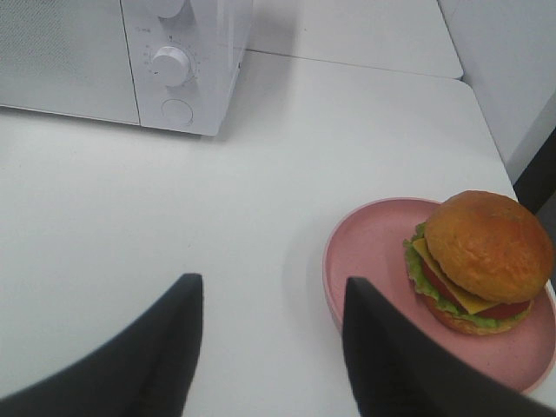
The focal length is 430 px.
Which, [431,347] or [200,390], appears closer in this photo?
[431,347]

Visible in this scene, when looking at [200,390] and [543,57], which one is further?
[543,57]

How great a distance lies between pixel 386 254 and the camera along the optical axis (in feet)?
1.372

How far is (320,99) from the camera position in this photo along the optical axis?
603mm

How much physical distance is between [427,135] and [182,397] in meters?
0.523

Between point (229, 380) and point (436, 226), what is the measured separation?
0.682ft

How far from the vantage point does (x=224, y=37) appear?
471 millimetres

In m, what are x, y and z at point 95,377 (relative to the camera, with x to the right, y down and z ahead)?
(-0.030, 0.031, 0.073)

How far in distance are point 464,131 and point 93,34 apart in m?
0.451

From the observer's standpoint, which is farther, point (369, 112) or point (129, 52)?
point (369, 112)

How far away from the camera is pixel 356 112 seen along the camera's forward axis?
1.920 ft

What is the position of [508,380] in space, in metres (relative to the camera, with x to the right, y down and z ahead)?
(0.036, 0.030, 0.069)

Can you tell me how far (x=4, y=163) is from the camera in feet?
1.603

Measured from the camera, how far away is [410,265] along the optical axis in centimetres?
39.0

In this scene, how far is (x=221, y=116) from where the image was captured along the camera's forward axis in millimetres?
512

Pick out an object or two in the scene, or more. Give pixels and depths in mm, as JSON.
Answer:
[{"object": "burger", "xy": [487, 248], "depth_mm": 335}, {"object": "pink plate", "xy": [374, 252], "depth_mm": 419}, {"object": "microwave", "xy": [69, 51], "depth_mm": 447}]

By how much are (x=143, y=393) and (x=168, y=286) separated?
335mm

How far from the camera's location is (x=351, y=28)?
2.451ft
